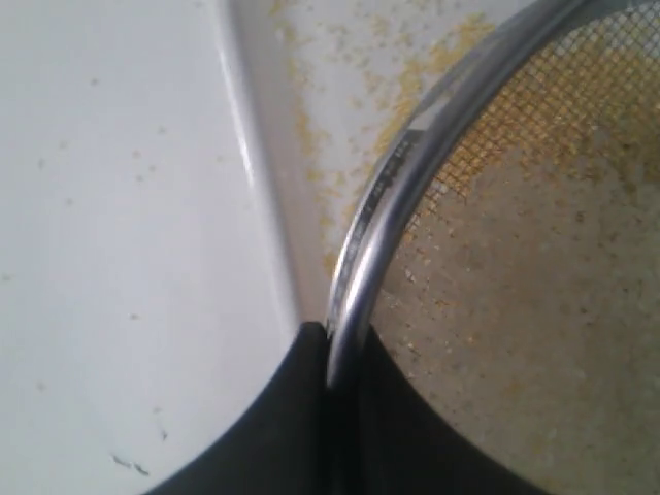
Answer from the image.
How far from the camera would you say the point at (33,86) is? Roughly 17.8 centimeters.
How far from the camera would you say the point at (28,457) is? Roughly 18.4 centimeters.
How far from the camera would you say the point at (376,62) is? Roughly 18.0 centimeters.
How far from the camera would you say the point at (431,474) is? Roughly 6.2 centimeters.
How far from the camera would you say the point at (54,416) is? Roughly 18.4 centimeters.
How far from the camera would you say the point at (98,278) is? Roughly 18.2 centimeters.
